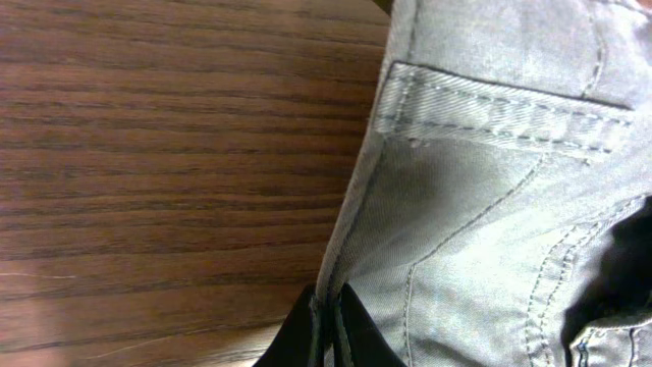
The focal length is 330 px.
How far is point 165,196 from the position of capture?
8.9 cm

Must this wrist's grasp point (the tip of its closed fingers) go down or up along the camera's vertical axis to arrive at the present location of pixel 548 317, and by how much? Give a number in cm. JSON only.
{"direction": "down", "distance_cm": 2.1}

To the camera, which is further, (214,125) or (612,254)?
(612,254)

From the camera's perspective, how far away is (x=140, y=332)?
88mm

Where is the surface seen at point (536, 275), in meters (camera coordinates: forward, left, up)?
(0.130, -0.082, -0.037)

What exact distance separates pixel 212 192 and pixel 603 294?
167 mm

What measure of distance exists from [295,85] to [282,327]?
0.216ft

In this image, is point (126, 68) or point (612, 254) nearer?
point (126, 68)

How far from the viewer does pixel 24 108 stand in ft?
0.259

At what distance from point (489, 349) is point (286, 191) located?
0.102 m

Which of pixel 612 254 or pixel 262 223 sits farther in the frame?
pixel 612 254

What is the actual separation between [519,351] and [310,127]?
12.2 centimetres

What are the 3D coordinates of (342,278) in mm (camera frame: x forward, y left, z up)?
(104, -4, -30)

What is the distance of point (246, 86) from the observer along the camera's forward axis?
0.094 m

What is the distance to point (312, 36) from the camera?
99 millimetres

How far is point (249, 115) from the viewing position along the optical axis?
0.094 meters

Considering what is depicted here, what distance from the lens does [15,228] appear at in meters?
0.079

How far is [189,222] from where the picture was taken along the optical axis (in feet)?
0.298

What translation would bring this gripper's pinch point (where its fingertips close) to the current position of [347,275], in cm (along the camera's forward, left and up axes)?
(1.0, -0.7, 0.4)

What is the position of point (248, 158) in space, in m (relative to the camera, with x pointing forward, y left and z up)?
(0.095, 0.023, 0.007)

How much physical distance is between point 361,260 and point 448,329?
0.047m

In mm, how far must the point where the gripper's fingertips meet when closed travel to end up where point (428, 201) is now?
49

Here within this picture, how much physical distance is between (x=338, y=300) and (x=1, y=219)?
0.083m

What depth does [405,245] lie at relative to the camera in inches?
4.44

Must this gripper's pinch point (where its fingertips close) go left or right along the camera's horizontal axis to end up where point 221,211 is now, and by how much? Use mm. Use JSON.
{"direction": "left", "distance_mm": 29}
